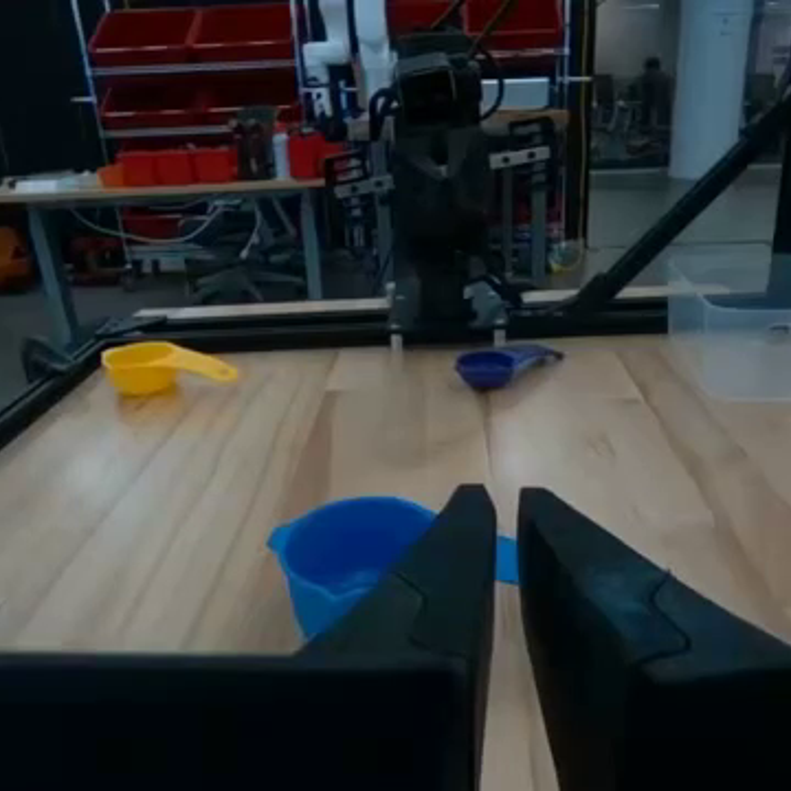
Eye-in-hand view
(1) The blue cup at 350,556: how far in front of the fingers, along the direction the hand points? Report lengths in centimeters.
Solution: 23.5
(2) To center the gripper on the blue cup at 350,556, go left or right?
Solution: left
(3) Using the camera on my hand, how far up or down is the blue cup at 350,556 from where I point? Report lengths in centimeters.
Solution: down 15.4
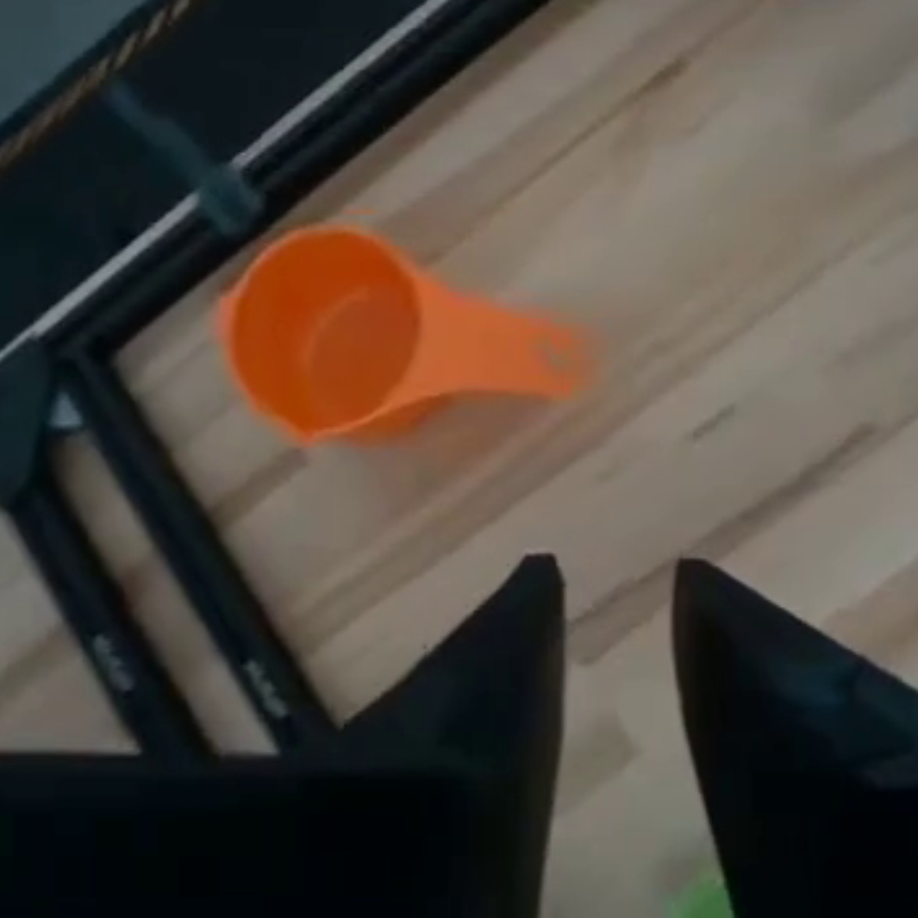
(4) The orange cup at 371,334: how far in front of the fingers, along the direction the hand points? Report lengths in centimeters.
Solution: 27.4
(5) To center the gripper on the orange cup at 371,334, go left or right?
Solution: left
